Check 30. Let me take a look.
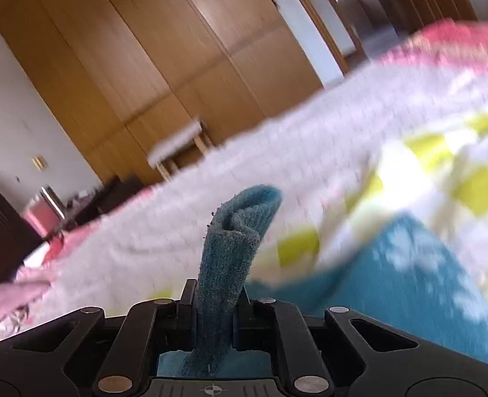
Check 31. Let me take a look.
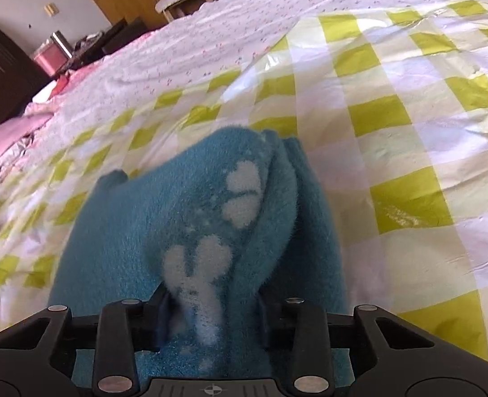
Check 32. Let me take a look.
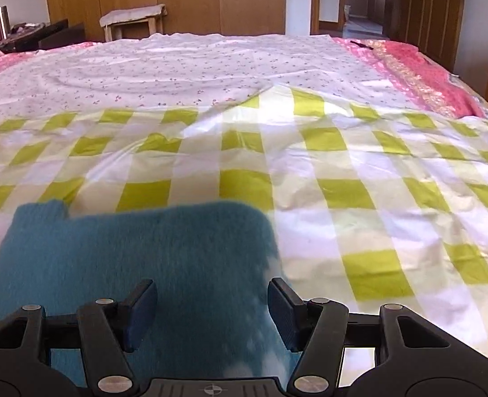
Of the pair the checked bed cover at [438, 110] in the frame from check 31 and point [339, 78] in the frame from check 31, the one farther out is point [339, 78] in the frame from check 31.
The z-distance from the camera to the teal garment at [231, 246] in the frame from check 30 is 3.7 inches.
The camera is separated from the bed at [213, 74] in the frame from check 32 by 27.1 inches.
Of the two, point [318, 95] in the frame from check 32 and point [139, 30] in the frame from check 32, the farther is point [139, 30] in the frame from check 32.
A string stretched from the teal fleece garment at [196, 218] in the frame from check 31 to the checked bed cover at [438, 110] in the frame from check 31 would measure 9.8 inches.
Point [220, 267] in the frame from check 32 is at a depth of 7.2 inches.
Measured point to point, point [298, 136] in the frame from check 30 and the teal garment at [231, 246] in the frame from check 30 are 26.1 inches apart.
